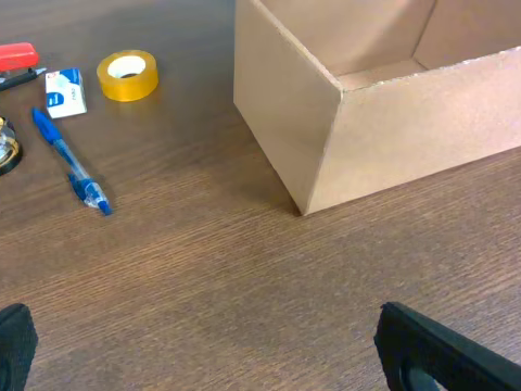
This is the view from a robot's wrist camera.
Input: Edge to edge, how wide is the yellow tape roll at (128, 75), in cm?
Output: 5.2
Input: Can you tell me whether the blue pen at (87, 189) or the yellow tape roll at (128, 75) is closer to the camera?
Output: blue pen
